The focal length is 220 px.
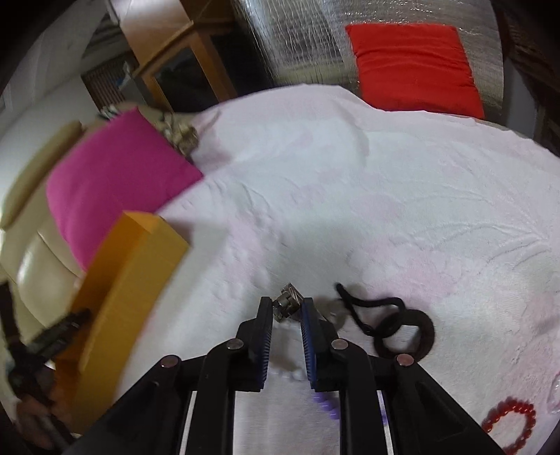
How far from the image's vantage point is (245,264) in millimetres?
224

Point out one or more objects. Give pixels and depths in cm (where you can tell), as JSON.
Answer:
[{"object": "cord", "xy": [406, 333]}, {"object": "red cushion", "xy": [413, 60]}, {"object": "red bead bracelet", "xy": [511, 425]}, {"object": "silver metal watch", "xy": [288, 302], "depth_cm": 12.9}]

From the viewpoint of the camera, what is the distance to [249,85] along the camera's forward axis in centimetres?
70.0

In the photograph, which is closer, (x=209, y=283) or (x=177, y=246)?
(x=209, y=283)

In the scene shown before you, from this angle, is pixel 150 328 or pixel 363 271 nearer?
pixel 363 271

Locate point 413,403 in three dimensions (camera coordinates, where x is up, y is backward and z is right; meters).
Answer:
(-0.045, -0.041, 0.038)

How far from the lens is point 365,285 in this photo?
0.165m

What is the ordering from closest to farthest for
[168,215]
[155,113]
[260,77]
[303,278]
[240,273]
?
[303,278], [240,273], [168,215], [155,113], [260,77]

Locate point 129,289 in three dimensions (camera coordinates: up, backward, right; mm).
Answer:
(-49, -199, -177)

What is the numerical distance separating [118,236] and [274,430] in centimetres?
40.5

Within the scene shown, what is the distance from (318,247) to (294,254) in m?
0.025

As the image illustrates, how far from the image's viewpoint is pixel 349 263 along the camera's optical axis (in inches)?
7.14

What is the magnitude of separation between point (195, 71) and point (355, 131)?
71.4 cm

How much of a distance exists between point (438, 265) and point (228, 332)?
19.4 centimetres

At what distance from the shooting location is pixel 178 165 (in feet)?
1.386

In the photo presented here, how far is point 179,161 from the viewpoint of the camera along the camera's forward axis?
426 millimetres

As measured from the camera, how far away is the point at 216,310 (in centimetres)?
20.0

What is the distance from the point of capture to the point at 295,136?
379 millimetres
